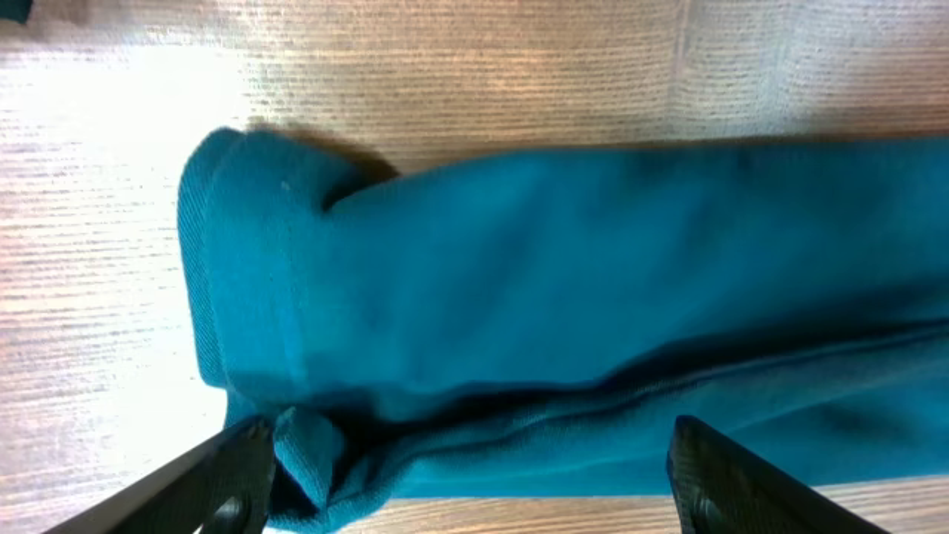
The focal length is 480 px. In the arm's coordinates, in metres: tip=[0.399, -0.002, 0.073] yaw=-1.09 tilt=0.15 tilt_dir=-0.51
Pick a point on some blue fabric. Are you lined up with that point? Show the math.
Blue fabric: pixel (472, 318)
Spot straight below the gripper: (449, 309)
Offset right in the picture ~ 0.007 m
Offset up in the picture ~ -0.004 m
Picture right, in the arm's axes = (cos(yaw), sin(yaw)) = (cos(-1.09), sin(-1.09)) = (0.462, -0.887)
Picture up, in the arm's axes = (-sin(yaw), cos(yaw)) = (0.887, 0.462)
Move = offset right * picture right + offset up * picture up = 0.007 * (0.462, -0.887) + (-0.004) * (0.887, 0.462) = (0.000, -0.008) m
New position = tip + move = (0.399, -0.002) + (0.000, -0.008) = (0.399, -0.010) m
Distance to move = sqrt(0.000**2 + (-0.008)**2) = 0.008 m
Lined up (within 0.02 m)? 0.008 < 0.02, so yes
